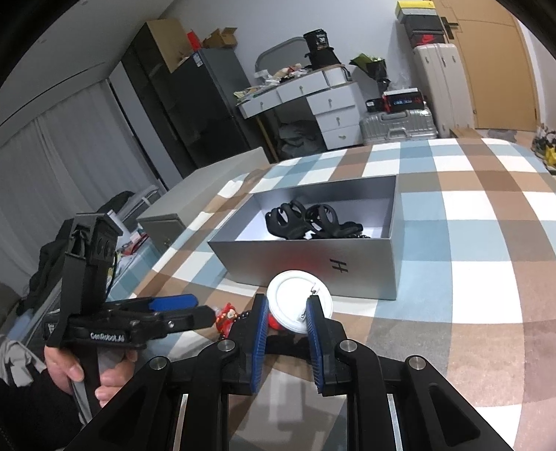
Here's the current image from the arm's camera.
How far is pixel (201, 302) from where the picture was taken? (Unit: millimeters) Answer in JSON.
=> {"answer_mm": 258}
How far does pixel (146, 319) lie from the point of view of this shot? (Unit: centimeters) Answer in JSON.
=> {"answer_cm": 12.9}
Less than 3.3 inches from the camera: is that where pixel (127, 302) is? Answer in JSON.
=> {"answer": false}
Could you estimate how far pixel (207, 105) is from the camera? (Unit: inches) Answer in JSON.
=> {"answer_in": 73.5}
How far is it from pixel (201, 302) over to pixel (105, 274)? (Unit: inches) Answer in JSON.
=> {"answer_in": 5.0}
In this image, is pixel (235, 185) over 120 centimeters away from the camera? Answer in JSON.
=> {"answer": false}
